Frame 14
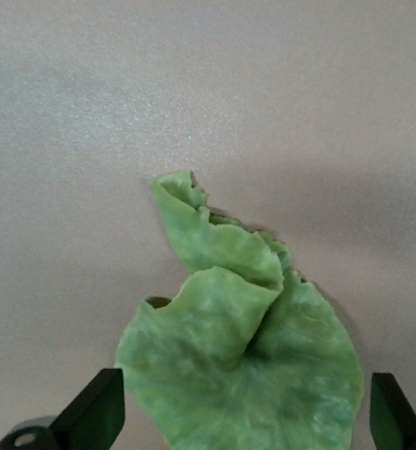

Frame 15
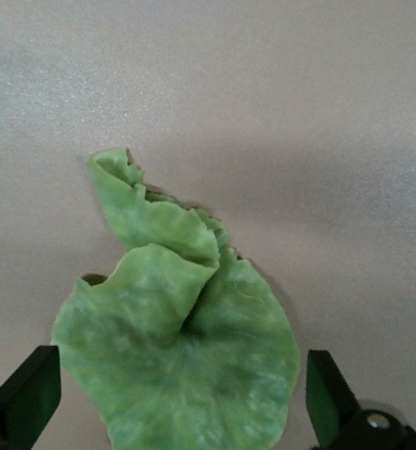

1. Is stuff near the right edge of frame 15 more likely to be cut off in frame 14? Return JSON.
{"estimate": "yes"}
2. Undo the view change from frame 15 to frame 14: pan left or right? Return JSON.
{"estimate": "right"}
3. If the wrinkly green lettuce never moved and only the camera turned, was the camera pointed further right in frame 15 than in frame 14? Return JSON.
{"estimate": "yes"}
